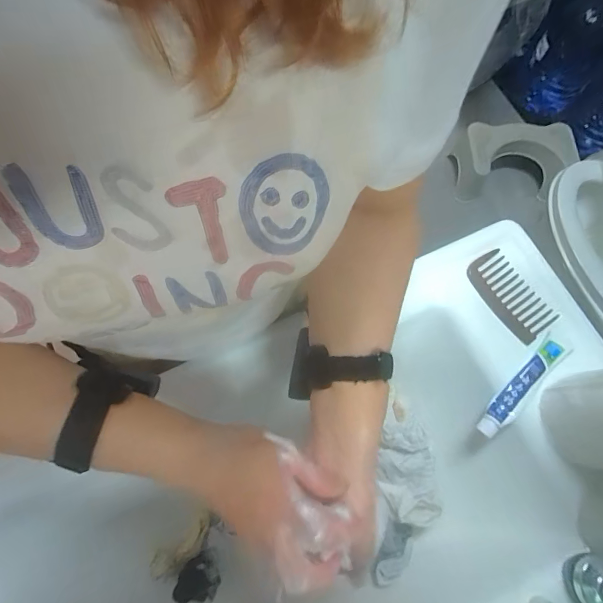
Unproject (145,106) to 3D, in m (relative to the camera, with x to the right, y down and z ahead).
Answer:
(-0.053, -0.067, 0.131)

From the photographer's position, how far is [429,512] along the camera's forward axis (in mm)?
497

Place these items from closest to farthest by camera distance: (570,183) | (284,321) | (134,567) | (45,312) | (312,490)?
(45,312)
(312,490)
(284,321)
(134,567)
(570,183)

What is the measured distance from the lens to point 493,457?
1.620 ft

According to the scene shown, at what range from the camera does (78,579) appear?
18.83 inches

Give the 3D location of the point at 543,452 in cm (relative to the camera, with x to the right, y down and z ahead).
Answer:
(28.6, 17.8, 45.1)

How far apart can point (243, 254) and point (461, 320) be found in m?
0.400

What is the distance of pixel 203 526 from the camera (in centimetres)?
52.0

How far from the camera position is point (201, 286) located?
0.605 feet

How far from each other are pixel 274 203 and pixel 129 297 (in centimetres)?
8.0

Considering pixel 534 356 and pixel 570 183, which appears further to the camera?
pixel 570 183

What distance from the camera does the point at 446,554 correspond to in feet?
1.593

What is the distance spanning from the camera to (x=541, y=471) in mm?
450

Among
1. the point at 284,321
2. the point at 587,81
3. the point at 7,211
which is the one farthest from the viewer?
the point at 587,81

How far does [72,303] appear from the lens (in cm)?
16.7

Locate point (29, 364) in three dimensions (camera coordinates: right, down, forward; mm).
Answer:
(-188, 44, 265)

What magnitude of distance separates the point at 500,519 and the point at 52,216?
556 millimetres

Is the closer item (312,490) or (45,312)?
(45,312)

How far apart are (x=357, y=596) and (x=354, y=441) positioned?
0.323 m

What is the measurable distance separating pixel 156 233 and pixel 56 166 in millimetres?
40

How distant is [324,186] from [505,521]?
0.494 meters

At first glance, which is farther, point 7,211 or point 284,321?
point 284,321

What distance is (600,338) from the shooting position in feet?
1.591
